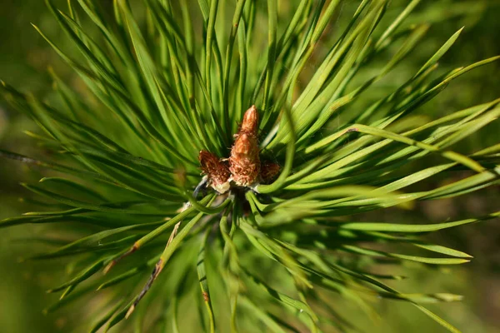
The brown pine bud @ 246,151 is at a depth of 4in.
